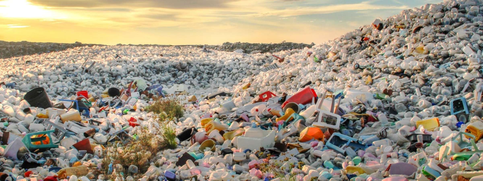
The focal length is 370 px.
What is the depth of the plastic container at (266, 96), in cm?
670.3
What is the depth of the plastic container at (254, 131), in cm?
423.0
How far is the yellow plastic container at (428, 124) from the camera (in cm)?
430.5
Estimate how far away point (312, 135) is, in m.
4.188
